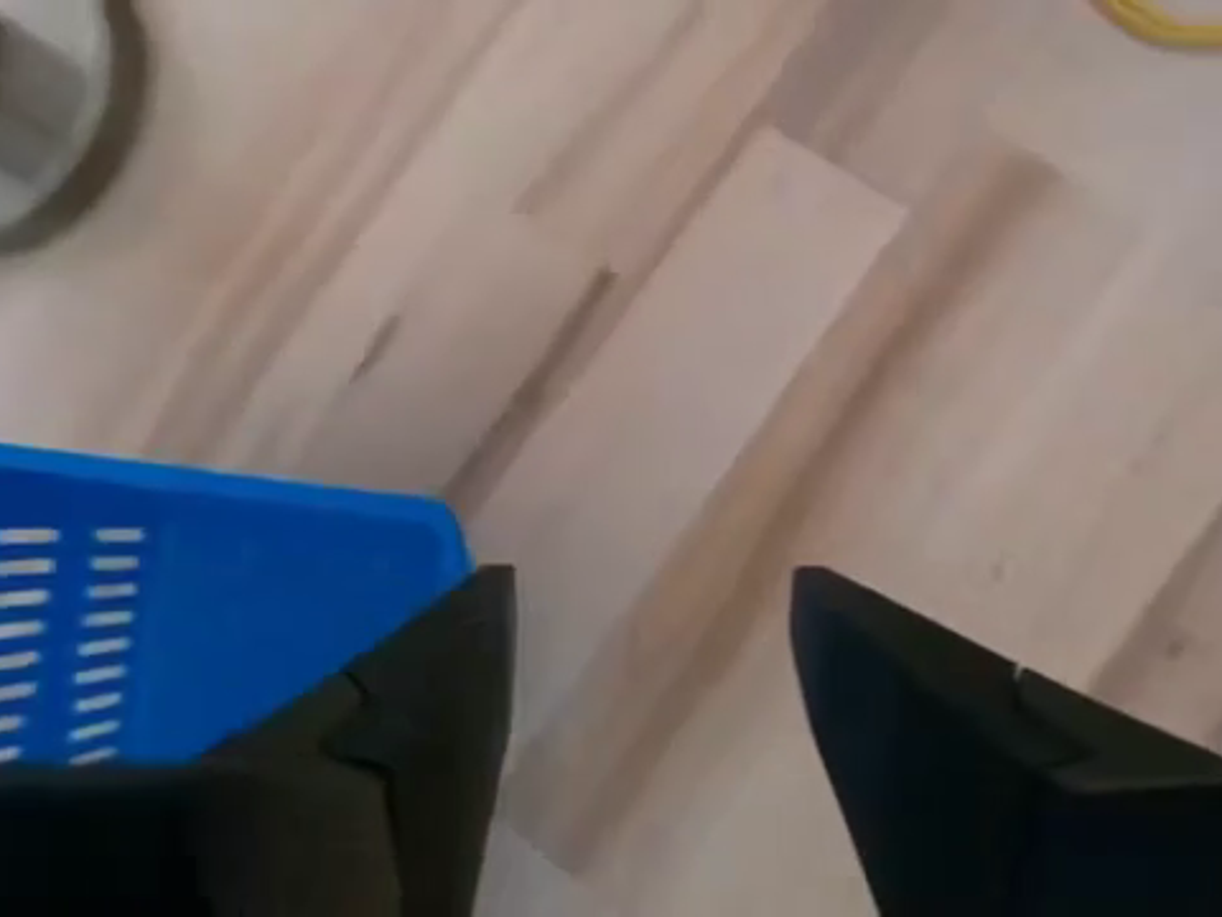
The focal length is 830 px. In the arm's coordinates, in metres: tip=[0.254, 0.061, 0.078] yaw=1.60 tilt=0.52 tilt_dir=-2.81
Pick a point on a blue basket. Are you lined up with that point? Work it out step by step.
Blue basket: pixel (151, 594)
Where the gripper would land: (693, 597)
Gap right in the image: about -0.140 m
Gap up in the image: about 0.001 m
Image right, in the arm's axes = (cos(yaw), sin(yaw)) = (cos(1.60), sin(1.60)) = (-0.029, 1.000)
Image up, in the arm's axes = (-sin(yaw), cos(yaw)) = (-1.000, -0.029)
Move = gap right * image right + gap up * image up = -0.140 * (-0.029, 1.000) + 0.001 * (-1.000, -0.029) = (0.003, -0.140) m
New position = tip + move = (0.254, 0.061) + (0.003, -0.140) = (0.257, -0.079) m
Distance to move = sqrt(0.003^2 + (-0.140)^2) = 0.140 m
Lined up (within 0.02 m)? 0.140 >= 0.02, so no
